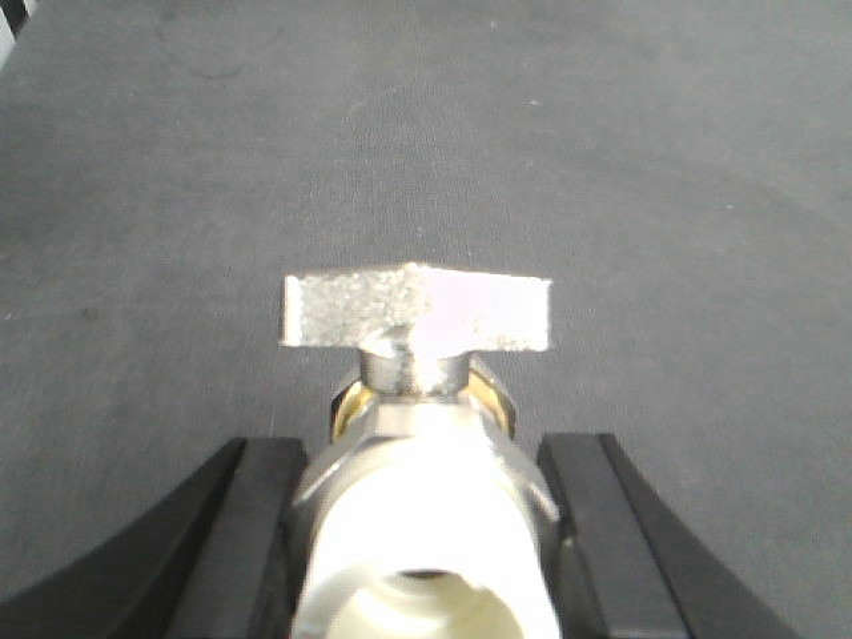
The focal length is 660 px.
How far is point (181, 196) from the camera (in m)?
0.45
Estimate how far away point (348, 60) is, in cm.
56.4
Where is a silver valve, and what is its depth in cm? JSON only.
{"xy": [416, 318], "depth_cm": 10.3}
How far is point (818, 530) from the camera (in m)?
0.34
